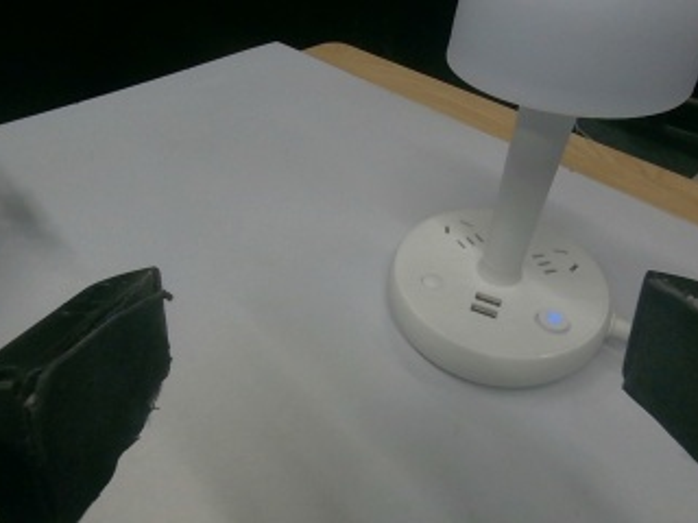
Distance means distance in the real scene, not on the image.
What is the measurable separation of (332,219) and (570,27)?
0.713 ft

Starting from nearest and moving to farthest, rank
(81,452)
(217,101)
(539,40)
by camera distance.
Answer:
(81,452) < (539,40) < (217,101)

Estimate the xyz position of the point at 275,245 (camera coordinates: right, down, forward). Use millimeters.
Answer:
(-49, -11, 319)

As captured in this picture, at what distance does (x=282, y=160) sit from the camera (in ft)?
1.30

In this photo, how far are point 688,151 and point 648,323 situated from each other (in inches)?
75.15

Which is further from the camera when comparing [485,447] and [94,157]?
[94,157]

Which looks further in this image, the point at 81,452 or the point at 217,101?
the point at 217,101

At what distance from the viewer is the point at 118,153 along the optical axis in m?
0.40

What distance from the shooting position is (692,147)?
1619 mm

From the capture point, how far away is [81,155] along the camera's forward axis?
39.7 cm

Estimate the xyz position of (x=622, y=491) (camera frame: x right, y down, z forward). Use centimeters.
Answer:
(11.9, 10.0, 20.5)

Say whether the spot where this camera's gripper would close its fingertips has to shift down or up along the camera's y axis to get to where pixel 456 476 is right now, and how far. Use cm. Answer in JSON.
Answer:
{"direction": "down", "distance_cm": 8.9}

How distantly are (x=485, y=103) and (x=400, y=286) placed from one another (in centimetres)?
33.0

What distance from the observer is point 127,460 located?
8.41 inches

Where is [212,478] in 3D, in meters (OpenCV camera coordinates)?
(-0.060, 0.096, 0.209)

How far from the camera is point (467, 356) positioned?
22.7 centimetres

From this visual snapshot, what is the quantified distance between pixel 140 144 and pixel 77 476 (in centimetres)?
40.1

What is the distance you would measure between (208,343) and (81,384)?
204mm

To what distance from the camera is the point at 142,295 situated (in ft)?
0.26

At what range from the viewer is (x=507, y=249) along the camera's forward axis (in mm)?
239

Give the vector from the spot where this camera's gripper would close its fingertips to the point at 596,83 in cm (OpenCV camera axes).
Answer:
(6.9, -6.2, 3.6)

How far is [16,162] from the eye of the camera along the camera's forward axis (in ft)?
1.27

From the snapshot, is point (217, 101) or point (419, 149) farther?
point (217, 101)

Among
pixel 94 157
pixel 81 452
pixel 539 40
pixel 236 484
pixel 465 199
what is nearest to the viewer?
pixel 81 452

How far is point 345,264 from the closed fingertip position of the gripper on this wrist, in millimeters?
194

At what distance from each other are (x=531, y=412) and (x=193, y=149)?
0.33 metres

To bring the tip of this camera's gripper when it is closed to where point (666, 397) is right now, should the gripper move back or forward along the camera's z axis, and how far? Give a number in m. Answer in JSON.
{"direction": "back", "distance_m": 0.033}
